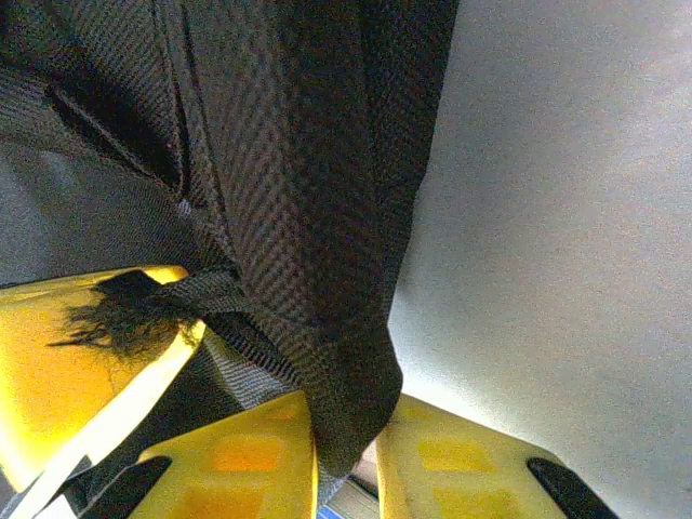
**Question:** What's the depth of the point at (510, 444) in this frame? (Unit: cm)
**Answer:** Approximately 6.8 cm.

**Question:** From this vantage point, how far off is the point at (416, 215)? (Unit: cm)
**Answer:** Approximately 8.7 cm.

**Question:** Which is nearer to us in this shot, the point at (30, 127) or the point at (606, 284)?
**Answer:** The point at (606, 284).

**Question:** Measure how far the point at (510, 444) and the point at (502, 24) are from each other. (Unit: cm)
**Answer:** Approximately 6.5 cm.

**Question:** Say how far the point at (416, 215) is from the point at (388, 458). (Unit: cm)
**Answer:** Approximately 4.6 cm.

